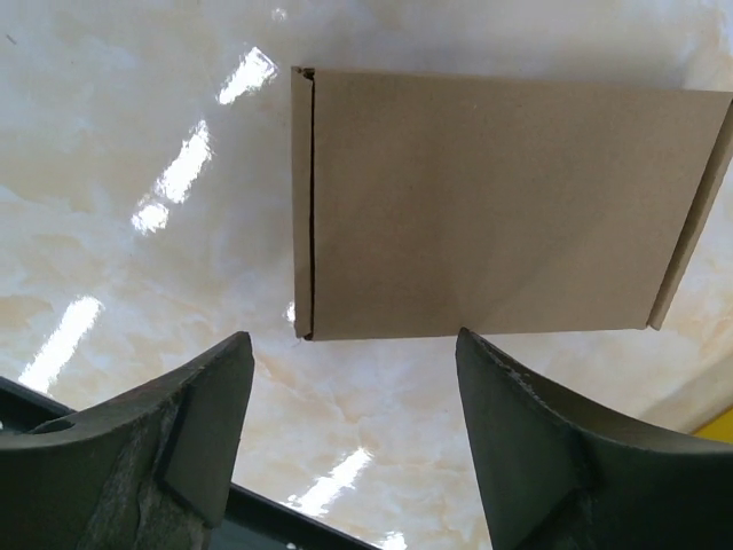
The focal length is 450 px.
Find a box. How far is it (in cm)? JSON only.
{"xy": [487, 205], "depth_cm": 13.4}
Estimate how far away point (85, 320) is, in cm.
16.5
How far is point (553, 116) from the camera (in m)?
0.125
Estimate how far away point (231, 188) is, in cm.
15.0
